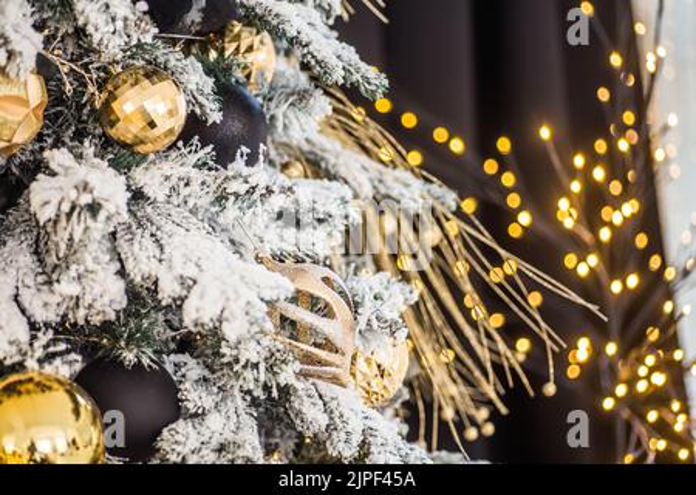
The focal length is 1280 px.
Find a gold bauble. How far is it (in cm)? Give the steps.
Position in the image: (143, 109)
Edge pixels: (109, 81), (177, 136)
Apparent size = √((177 − 109)² + (136 − 81)²) = 87 px
Physical size ≈ 7.7 cm
Depth = focal length × physical size ÷ apparent size = 1280 × 7.7 ÷ 87 = 113.3 cm
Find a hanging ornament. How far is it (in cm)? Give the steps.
Position in the image: (314, 327)
Edge pixels: (299, 263), (341, 385)
Apparent size = √((341 − 299)² + (385 − 263)²) = 129 px
Physical size ≈ 12.4 cm
Depth = focal length × physical size ÷ apparent size = 1280 × 12.4 ÷ 129 = 123.0 cm
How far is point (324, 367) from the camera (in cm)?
122.1
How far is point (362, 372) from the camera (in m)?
1.302
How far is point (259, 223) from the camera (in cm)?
124.1
